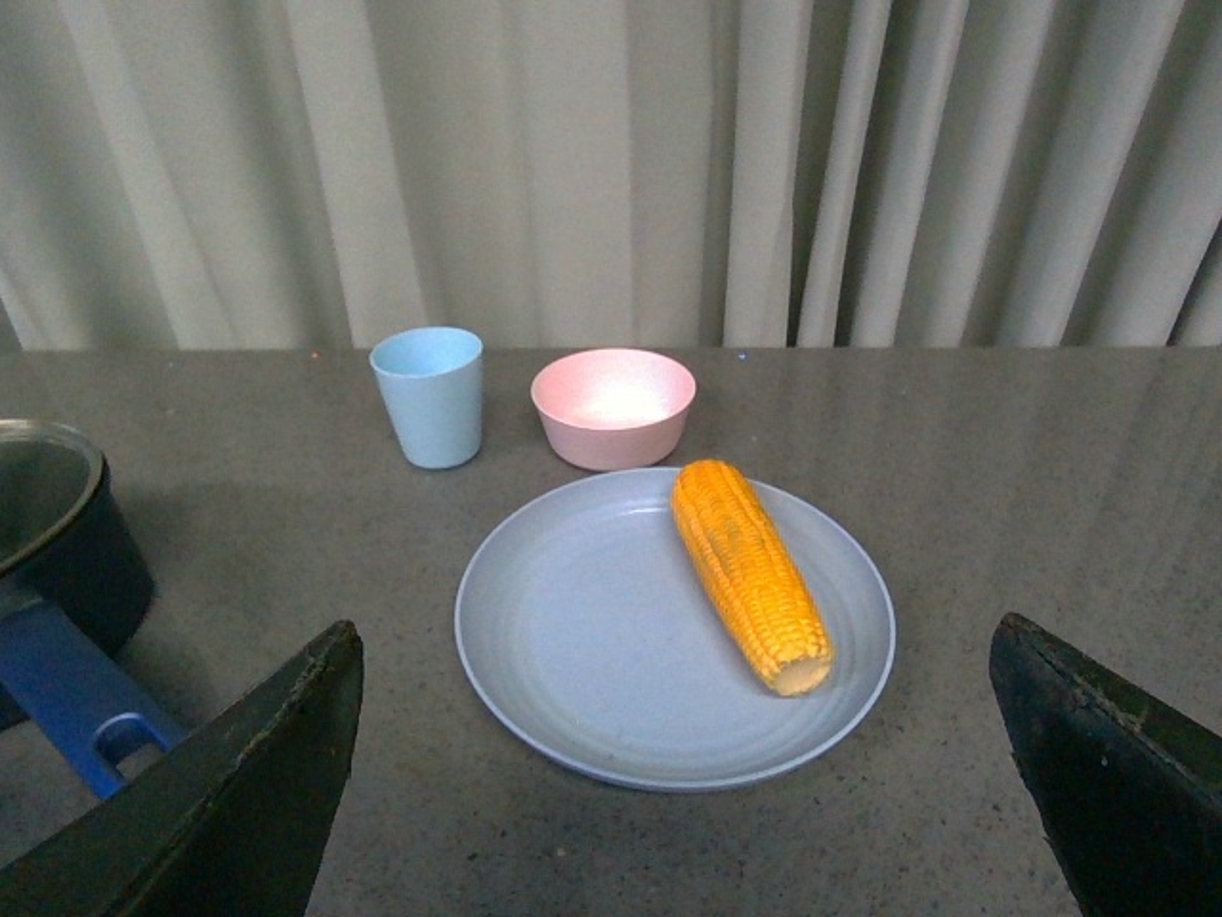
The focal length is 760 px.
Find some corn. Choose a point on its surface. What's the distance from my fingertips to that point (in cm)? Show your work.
Where the fingertips would meet: at (671, 638), depth ≈ 10.0 cm
Corn: at (749, 570), depth ≈ 38.6 cm
Ahead = object depth − fingertip depth = 38.6 − 10.0 = 28.6 cm
Right of the fingertips ≈ 6.2 cm
Down from the fingertips ≈ 3.0 cm
Straight-line distance = √(ahead² + right² + down²) = √(28.6² + 6.2² + 3.0²) = 29.4 cm
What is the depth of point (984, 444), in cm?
57.7
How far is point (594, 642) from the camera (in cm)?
40.5
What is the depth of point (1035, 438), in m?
0.584
